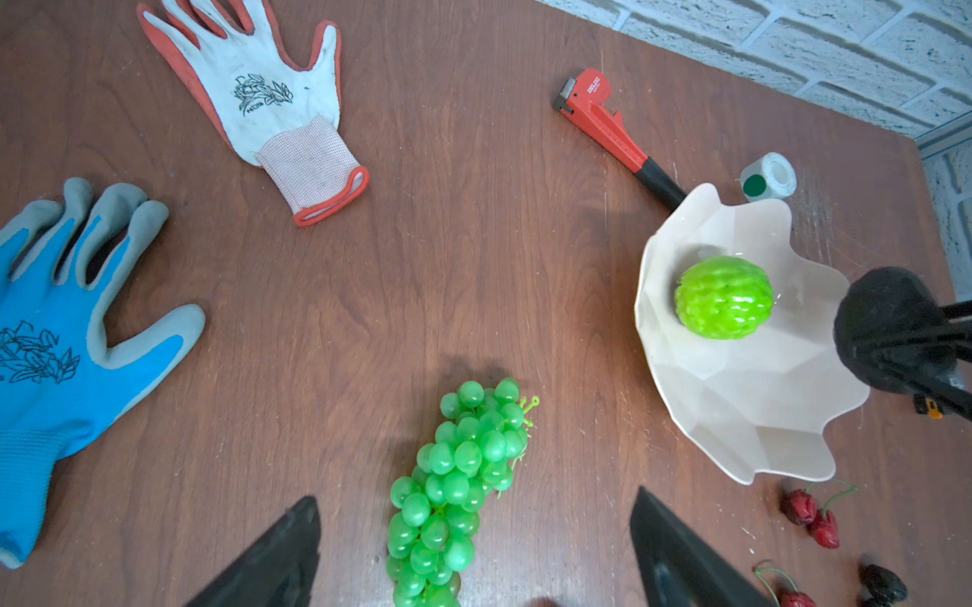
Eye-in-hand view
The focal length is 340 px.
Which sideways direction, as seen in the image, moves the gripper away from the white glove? right
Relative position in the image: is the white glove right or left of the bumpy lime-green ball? left
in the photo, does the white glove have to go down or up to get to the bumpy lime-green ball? down
